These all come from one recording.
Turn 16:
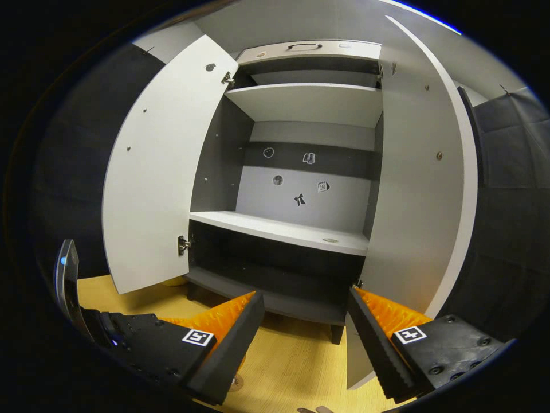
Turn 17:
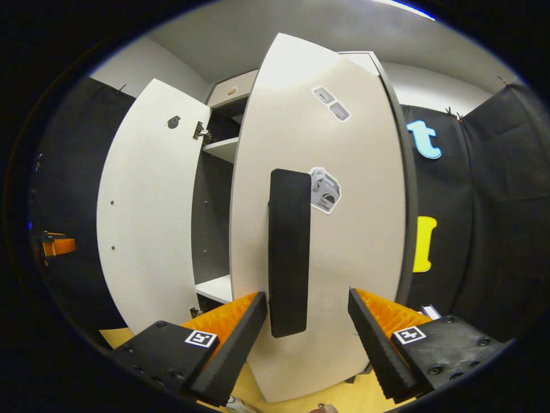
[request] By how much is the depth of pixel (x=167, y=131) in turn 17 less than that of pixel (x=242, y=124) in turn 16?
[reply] 269 millimetres.
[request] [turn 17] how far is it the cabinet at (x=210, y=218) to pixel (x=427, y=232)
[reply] Roughly 958 millimetres.
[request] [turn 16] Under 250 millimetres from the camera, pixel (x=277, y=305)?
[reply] No.
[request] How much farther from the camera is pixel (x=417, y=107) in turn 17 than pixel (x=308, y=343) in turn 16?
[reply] 295 millimetres.
